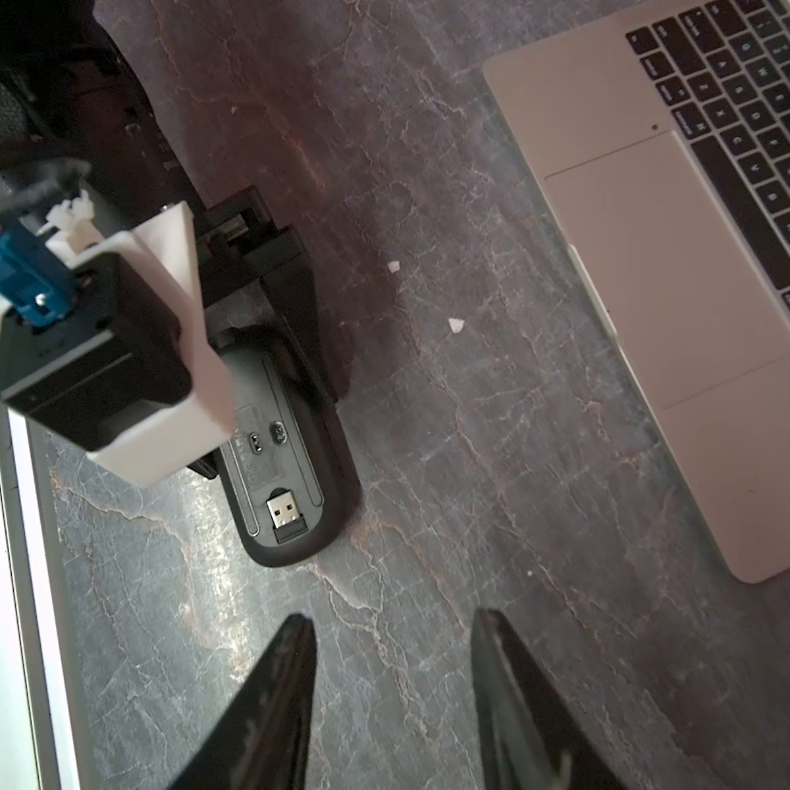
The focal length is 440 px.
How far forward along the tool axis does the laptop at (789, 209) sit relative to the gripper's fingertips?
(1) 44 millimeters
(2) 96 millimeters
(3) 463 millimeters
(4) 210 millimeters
4
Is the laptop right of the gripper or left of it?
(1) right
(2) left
1
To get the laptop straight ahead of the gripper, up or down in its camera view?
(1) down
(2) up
2
